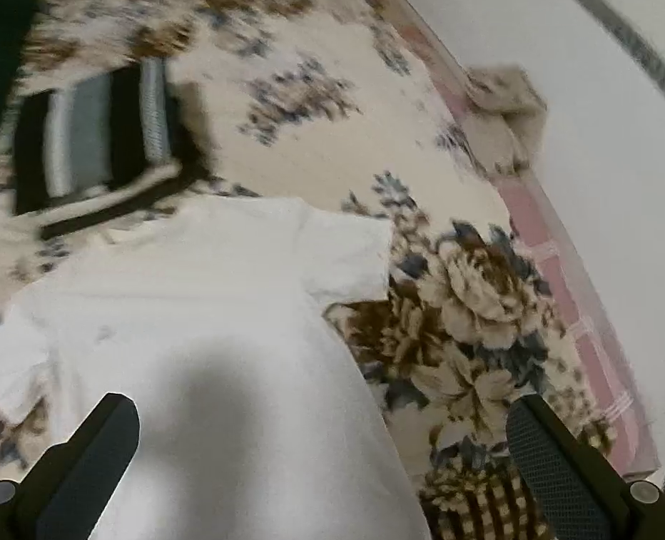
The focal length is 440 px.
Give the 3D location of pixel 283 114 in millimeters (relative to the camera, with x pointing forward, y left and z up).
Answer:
(728, 84, 268)

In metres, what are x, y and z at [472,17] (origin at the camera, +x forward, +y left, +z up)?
(0.853, -0.321, 0.576)

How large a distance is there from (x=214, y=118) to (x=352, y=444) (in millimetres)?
566

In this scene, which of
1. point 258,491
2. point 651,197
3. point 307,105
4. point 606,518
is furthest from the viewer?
point 307,105

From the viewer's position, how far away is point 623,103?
0.571 m

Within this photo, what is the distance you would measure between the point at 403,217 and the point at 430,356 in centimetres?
21.6

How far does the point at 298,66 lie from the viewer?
2.564ft

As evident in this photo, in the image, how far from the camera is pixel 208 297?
0.583 metres

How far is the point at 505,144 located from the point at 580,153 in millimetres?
144

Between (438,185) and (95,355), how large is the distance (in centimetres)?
57.5

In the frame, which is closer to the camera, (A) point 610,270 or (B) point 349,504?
(B) point 349,504

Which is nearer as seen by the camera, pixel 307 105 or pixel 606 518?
pixel 606 518

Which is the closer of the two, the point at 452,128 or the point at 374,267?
the point at 374,267

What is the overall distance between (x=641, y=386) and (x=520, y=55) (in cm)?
66.3

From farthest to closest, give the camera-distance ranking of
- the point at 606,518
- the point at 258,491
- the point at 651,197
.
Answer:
1. the point at 651,197
2. the point at 258,491
3. the point at 606,518

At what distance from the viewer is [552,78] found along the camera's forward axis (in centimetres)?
70.3

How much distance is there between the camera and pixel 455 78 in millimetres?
807

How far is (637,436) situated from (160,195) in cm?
82.7

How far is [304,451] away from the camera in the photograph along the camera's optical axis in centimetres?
49.9

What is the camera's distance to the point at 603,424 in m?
0.541

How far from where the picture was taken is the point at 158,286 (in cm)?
58.5

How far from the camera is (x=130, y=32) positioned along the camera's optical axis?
2.662ft

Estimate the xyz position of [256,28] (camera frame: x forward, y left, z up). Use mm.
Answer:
(829, 160, 514)
